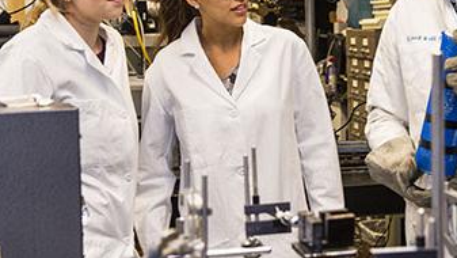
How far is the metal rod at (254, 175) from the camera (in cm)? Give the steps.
Edge pixels: (254, 148), (255, 204)
True size ≈ 6.4 cm
Apparent size = √((255 - 254)² + (204 - 148)²) = 56 px
Focal length ≈ 880 px
Depth = focal length × true size / apparent size = 880 × 6.4 / 56 = 100.6 cm
